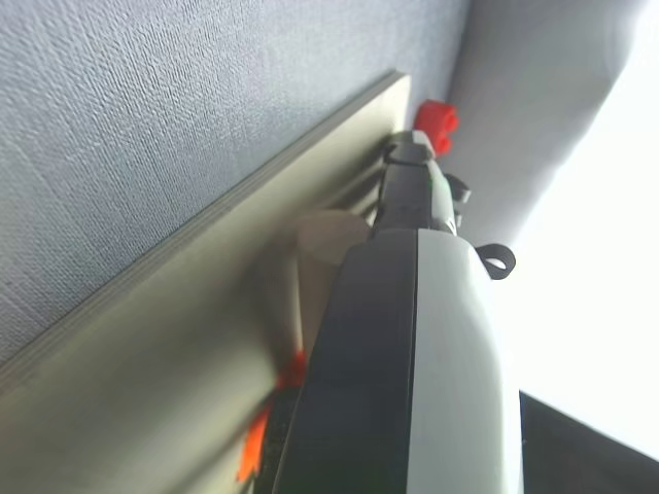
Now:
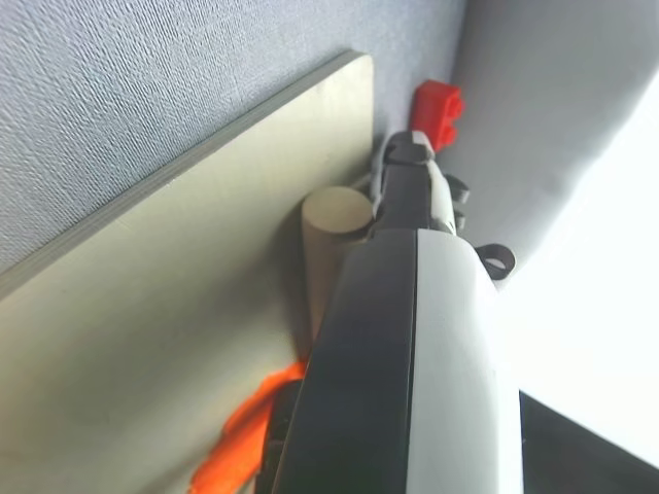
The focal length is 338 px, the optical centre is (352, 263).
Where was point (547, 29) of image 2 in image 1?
[524, 58]
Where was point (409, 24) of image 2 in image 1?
[427, 51]
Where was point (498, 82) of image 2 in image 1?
[484, 99]
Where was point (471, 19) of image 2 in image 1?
[464, 47]
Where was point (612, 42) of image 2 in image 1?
[572, 71]
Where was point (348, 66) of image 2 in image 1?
[395, 84]
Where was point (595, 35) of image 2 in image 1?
[560, 65]
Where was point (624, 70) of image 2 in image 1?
[581, 92]
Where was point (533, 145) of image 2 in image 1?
[510, 150]
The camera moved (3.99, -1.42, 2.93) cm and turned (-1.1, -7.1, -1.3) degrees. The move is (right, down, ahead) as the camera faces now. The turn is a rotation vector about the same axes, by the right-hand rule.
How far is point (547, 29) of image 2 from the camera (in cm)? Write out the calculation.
Same point in image 1: (524, 58)
Lens distortion: small
Without the rotation = (524, 58) rotated by (1.1, 7.1, 1.3) degrees = (589, 37)
Shift in x = 589 - 547 = 42 px
Pixels from centre = 589 - 352 = 237 px
Depth = (focal length * move right - pixels from centre * move ahead) / shift = (338 * 3.99 - 237 * 2.93) / 42 = (1348.62 - 694.41) / 42 = 654.21 / 42 = 15.6 cm
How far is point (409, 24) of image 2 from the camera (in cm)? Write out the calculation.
Same point in image 1: (427, 51)
Lens distortion: small
Without the rotation = (427, 51) rotated by (1.1, 7.1, 1.3) degrees = (479, 36)
Shift in x = 479 - 409 = 70 px
Pixels from centre = 479 - 352 = 127 px
Depth = (focal length * move right - pixels from centre * move ahead) / shift = (338 * 3.99 - 127 * 2.93) / 70 = (1348.62 - 372.11) / 70 = 976.51 / 70 = 14.0 cm
